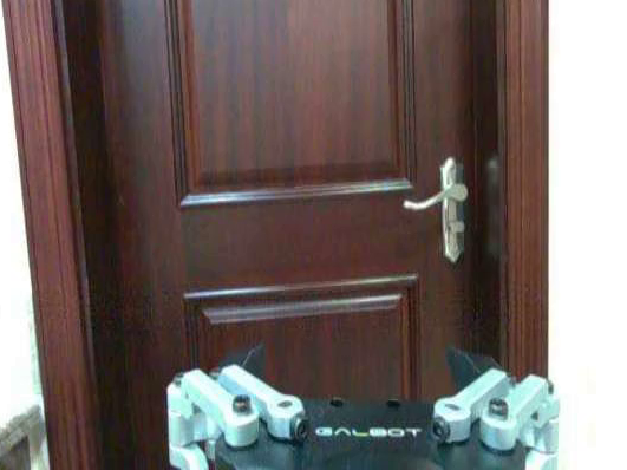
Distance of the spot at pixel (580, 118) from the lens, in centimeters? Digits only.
59.0

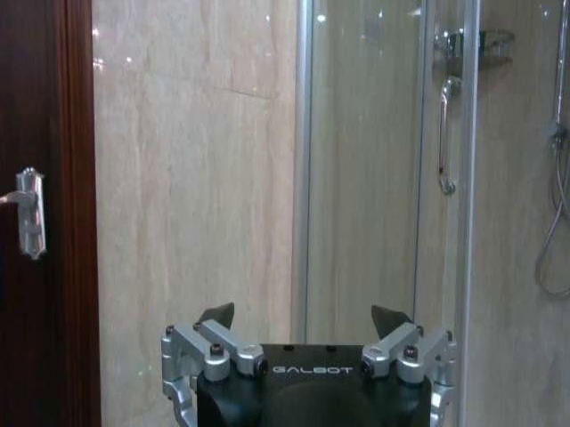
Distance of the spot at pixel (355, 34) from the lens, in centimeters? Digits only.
69.3

